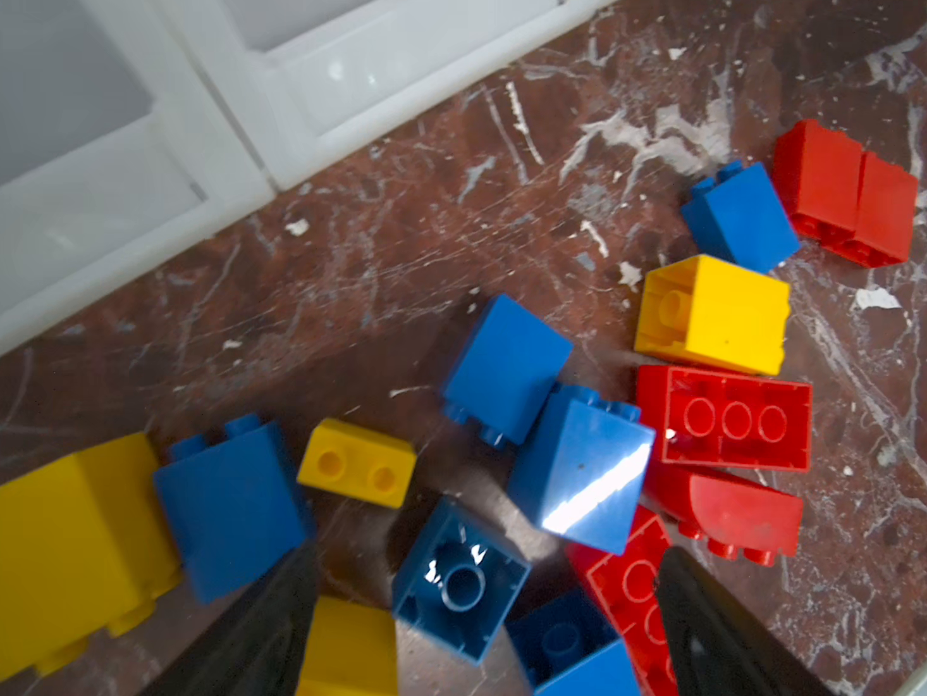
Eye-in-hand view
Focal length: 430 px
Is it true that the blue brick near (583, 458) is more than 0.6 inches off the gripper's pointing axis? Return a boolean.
true
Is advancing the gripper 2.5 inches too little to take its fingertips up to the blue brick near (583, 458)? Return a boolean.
false
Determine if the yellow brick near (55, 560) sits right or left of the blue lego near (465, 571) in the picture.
left
